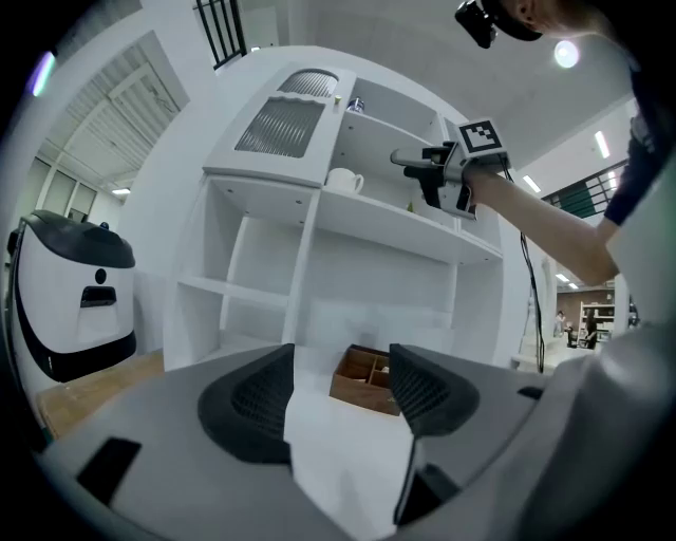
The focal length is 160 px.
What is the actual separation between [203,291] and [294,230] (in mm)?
378

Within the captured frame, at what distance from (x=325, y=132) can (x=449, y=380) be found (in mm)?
493

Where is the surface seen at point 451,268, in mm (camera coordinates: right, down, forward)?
(548, -3, 688)

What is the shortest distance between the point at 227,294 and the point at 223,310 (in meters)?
0.36

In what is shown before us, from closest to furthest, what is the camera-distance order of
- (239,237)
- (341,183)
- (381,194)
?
(341,183), (239,237), (381,194)

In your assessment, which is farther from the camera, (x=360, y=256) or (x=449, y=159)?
(x=360, y=256)

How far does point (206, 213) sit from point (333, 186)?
1.061 feet

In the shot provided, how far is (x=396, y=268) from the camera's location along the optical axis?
64.7 cm

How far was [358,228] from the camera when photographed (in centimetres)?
51.0

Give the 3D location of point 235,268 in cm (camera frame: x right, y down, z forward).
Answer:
(-40.4, -0.2, 55.3)

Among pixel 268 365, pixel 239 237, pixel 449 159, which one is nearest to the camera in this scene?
pixel 268 365

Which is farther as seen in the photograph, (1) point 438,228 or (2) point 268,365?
(1) point 438,228

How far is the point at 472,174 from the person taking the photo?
17.5 centimetres

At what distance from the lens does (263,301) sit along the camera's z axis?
0.29 metres

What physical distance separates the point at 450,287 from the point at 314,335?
657mm

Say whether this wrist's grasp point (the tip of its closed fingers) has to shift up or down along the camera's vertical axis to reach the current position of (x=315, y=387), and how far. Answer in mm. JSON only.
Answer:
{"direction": "down", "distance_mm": 288}

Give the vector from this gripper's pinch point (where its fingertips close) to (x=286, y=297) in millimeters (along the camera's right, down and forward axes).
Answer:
(-114, 3, 200)

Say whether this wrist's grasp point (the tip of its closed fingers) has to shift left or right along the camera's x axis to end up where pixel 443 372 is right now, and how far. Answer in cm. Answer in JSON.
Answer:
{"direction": "right", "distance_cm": 3.4}

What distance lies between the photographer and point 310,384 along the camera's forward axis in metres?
0.41

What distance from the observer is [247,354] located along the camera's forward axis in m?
0.07

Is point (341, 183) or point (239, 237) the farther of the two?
point (239, 237)

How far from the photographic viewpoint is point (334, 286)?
604 mm

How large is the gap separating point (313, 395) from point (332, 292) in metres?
0.35

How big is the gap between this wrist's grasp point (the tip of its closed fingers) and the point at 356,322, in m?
0.52

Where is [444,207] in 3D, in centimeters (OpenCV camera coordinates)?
(16.7, -9.9, 21.9)

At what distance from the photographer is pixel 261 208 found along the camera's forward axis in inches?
16.79

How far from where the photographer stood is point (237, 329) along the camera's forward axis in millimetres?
533
